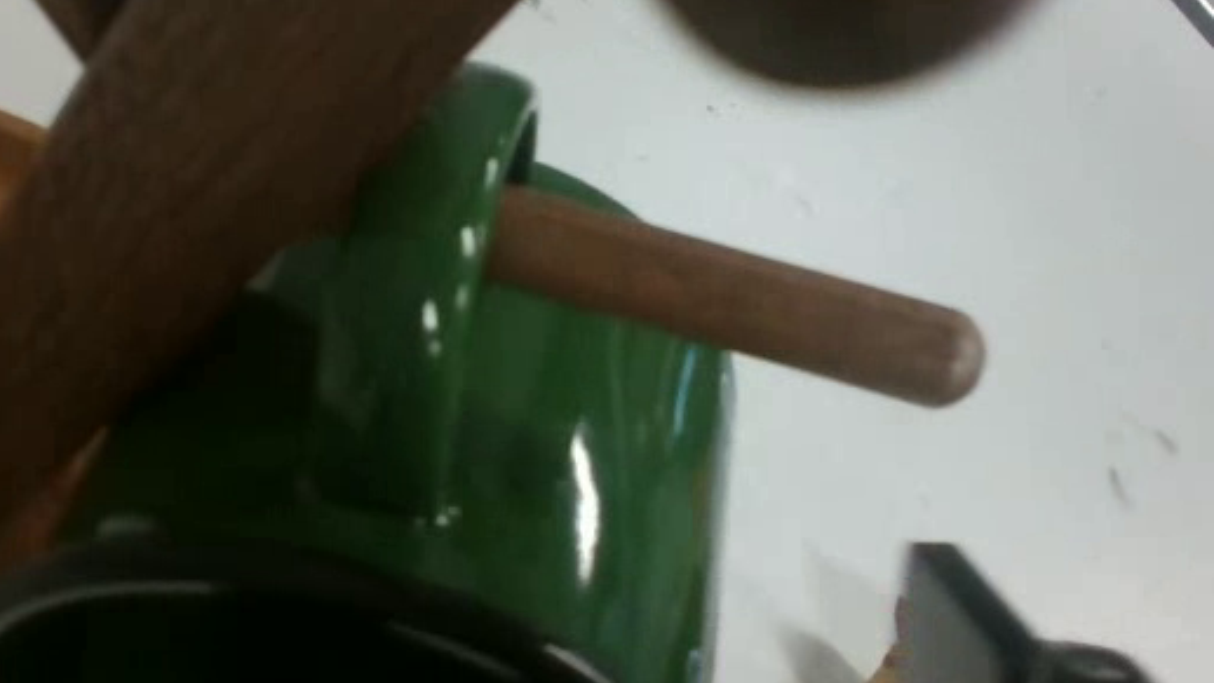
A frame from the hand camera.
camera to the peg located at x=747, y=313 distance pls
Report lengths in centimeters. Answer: About 12.9 centimeters
